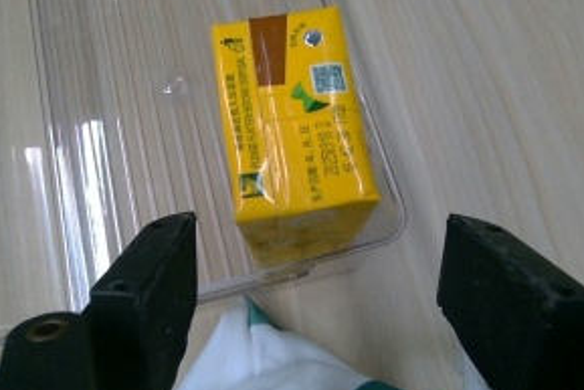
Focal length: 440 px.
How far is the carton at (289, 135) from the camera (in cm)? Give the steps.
Real size ≈ 3.8 cm
Edges: (226, 149), (361, 120)
Size in the image = sqrt((361 - 226)^2 + (149 - 120)^2) = 138 px
Distance = focal length * real size / size in the image = 440 * 3.8 / 138 = 12.1 cm
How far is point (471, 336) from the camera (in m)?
0.09
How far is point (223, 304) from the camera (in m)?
0.22
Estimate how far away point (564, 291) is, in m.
0.07
